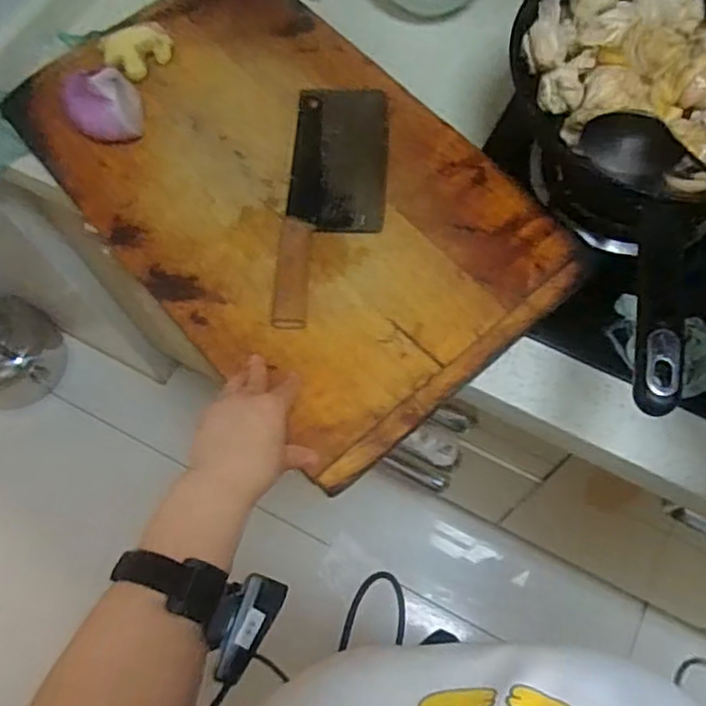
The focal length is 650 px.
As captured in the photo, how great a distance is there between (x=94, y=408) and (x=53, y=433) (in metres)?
0.114

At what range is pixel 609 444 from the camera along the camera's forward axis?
0.620 m

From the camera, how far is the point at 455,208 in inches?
25.87

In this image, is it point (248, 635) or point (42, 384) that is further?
point (42, 384)

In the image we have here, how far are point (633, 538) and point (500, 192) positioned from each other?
966 millimetres

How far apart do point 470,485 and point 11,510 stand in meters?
1.173

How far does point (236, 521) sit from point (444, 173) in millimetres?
413

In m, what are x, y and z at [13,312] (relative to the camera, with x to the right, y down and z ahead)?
(-0.734, -0.088, 1.451)

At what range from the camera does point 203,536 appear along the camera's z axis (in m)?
0.433

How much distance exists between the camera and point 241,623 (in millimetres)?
440

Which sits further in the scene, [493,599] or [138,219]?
[493,599]

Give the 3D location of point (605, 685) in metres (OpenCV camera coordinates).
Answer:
(0.103, 0.135, 0.260)

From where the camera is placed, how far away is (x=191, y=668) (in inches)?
16.13

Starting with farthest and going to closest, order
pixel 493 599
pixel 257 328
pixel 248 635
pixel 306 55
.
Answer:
1. pixel 493 599
2. pixel 306 55
3. pixel 257 328
4. pixel 248 635

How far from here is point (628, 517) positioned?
4.392ft

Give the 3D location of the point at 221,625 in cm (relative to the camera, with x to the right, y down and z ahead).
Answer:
(-8.8, 18.2, 44.1)

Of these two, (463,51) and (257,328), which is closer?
(257,328)

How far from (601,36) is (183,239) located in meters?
0.461

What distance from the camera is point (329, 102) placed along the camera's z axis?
2.424 feet

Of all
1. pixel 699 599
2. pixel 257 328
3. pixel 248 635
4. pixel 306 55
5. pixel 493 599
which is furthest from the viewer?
pixel 493 599

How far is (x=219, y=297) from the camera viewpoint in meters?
0.636

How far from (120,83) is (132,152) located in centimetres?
7.3

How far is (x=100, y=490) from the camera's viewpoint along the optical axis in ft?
5.636
